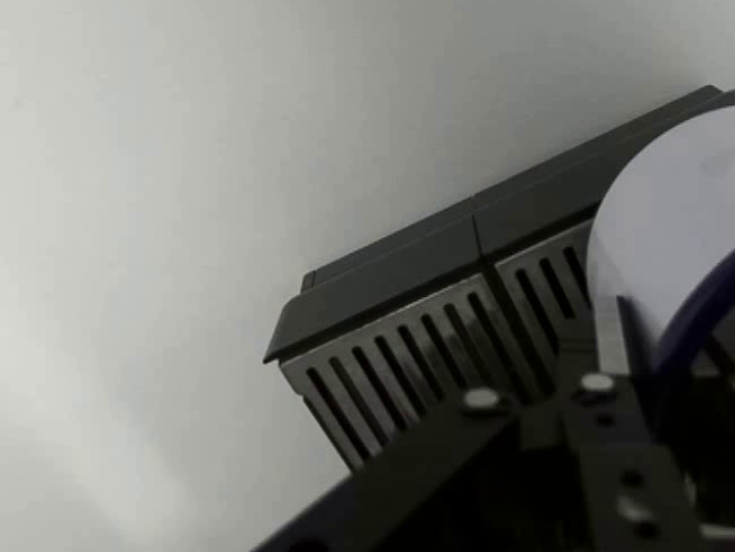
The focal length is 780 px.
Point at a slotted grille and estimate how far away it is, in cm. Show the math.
Location: (370, 379)
Edge pixels: (317, 420), (510, 333)
Size in pixels = √((510 − 317)² + (420 − 333)²) = 212 px
Actual size ≈ 6.4 cm
Depth = focal length × actual size ÷ size in pixels = 780 × 6.4 ÷ 212 = 23.5 cm
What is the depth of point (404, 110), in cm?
27.8
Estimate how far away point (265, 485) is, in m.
0.33
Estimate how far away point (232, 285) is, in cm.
29.7
